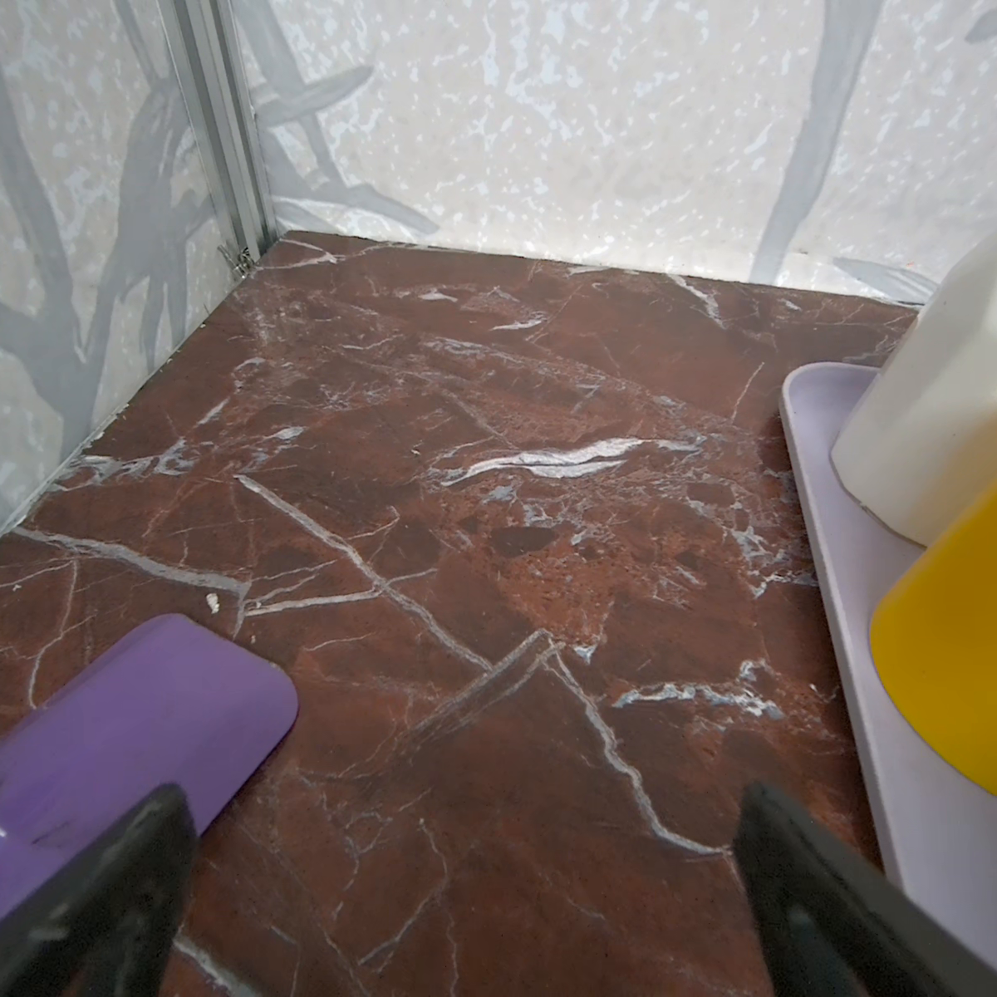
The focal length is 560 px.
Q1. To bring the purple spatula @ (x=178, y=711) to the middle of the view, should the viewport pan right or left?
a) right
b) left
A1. b) left

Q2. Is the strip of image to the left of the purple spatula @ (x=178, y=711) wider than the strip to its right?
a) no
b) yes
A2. a) no

